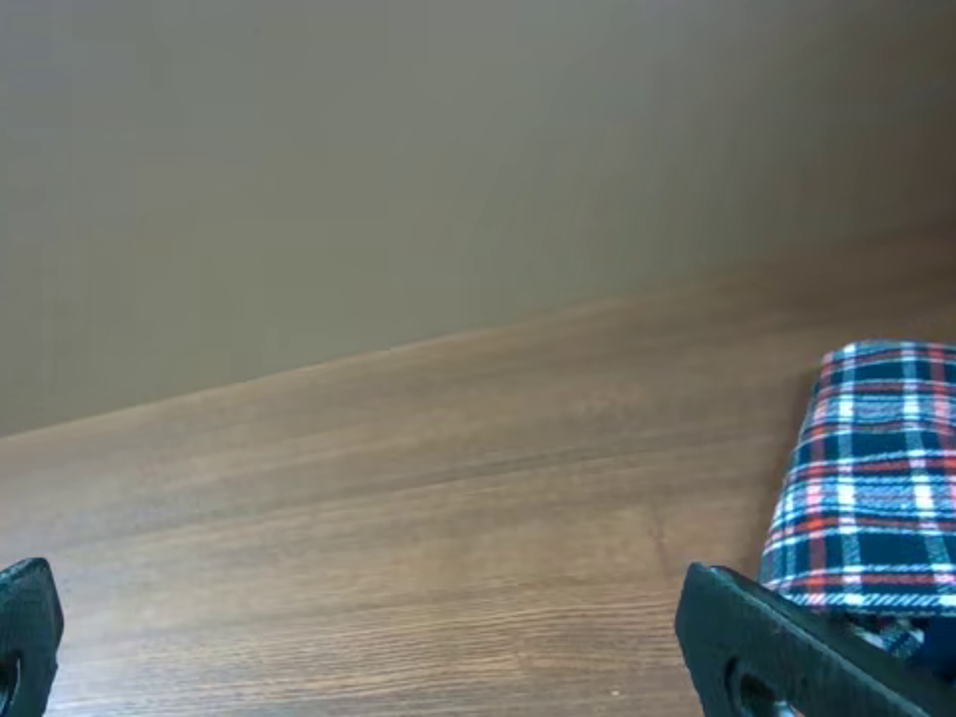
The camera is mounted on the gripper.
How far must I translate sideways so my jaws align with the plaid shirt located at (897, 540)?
Right 20.1 cm
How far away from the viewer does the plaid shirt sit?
25.1 cm
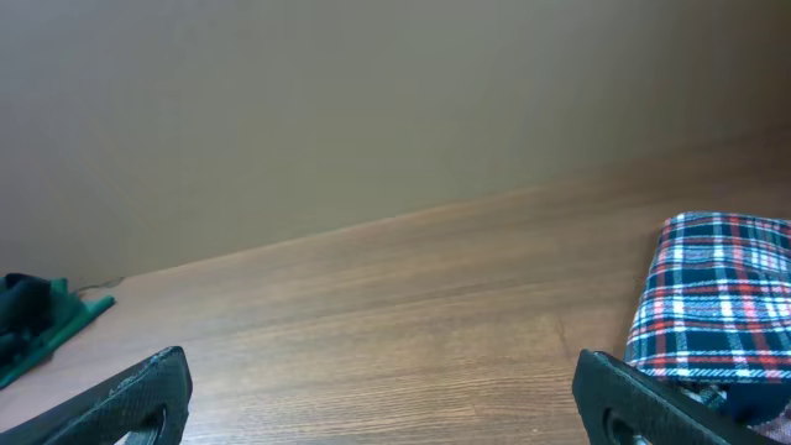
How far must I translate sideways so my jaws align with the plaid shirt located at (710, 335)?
Right 20.1 cm
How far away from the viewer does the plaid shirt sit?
25.2 cm
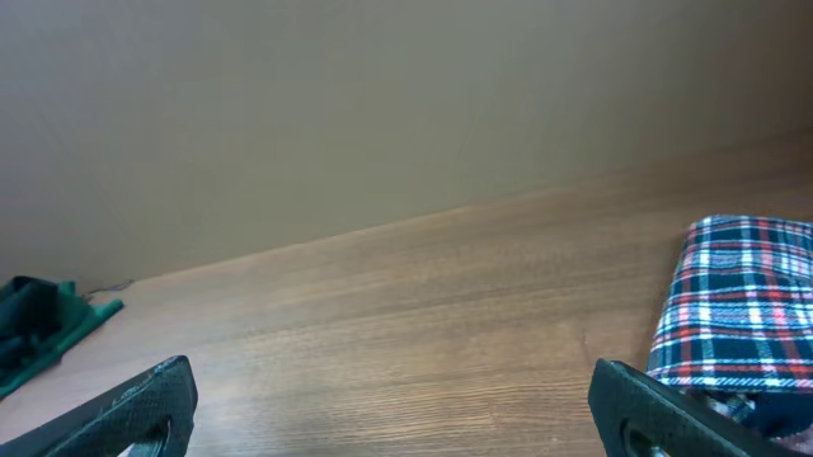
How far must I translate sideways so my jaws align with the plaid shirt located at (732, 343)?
Right 20.2 cm
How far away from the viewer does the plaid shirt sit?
25.1 cm
